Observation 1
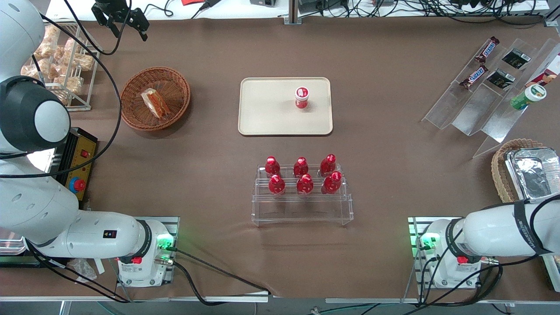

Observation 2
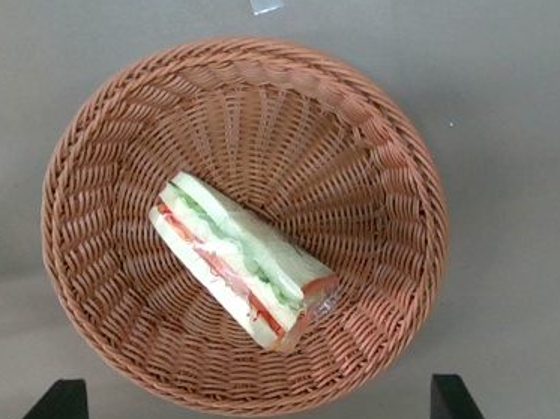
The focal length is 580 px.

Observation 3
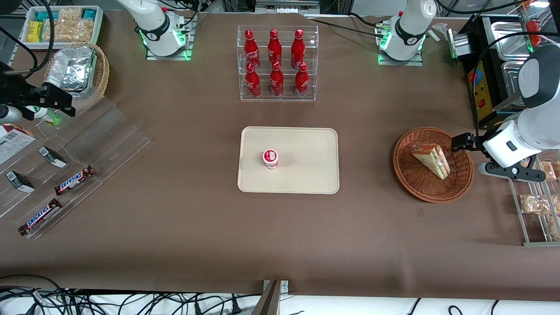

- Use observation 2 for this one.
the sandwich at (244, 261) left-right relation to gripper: Left
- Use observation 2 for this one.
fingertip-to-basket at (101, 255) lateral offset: Left by 15 cm
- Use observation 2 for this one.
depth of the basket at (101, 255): 47 cm
